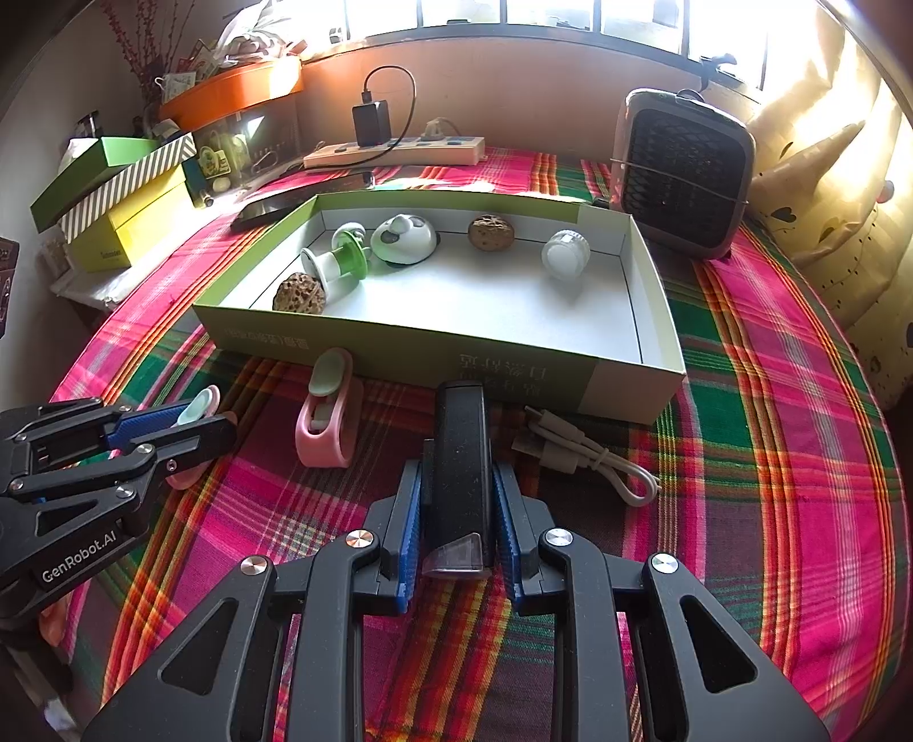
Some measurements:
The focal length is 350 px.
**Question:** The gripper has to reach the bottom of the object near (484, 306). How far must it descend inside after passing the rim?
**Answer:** 3.5 centimeters

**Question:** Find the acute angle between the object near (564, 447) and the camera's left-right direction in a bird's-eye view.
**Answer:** 26 degrees

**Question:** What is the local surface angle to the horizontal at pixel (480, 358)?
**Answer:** 88 degrees

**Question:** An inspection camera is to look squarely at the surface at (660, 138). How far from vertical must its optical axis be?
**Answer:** 84 degrees

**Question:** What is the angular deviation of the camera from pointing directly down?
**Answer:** 41 degrees

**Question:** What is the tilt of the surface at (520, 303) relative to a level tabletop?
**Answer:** 2 degrees

